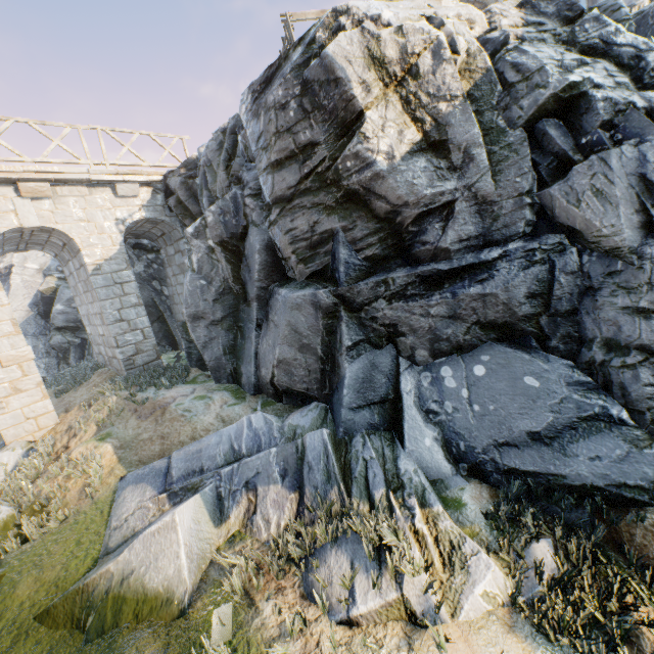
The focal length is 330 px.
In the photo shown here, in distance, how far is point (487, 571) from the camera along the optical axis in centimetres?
342

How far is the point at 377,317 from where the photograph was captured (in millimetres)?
6117

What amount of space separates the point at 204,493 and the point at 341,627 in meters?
2.68

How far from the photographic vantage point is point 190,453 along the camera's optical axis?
6250mm

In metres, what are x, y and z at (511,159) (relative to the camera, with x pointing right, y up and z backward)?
(2.95, 2.68, -5.24)

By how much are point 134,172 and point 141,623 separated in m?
11.1

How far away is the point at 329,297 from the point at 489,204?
316 centimetres

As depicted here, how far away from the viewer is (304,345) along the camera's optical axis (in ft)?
22.3

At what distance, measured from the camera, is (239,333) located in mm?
8500

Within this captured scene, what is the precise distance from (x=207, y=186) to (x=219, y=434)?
22.2ft

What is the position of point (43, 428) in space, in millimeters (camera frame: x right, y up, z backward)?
(-7656, -2745, -8828)

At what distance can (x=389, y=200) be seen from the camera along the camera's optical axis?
5680 millimetres

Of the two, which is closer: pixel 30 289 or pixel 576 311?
pixel 576 311

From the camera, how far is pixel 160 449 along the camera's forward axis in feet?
22.3

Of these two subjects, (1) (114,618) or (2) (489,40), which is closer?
(1) (114,618)

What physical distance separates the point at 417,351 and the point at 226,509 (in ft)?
13.4

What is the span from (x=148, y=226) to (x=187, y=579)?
37.3 ft

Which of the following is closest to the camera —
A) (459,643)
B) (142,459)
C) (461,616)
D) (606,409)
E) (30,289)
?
(459,643)

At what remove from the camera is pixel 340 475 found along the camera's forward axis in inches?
192

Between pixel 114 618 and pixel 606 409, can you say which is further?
pixel 606 409

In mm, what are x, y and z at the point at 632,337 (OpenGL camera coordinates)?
(4034, -142, -4324)

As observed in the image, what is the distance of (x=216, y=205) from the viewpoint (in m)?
8.05

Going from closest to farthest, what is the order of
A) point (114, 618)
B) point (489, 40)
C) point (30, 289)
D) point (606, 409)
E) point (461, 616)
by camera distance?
1. point (461, 616)
2. point (114, 618)
3. point (606, 409)
4. point (489, 40)
5. point (30, 289)
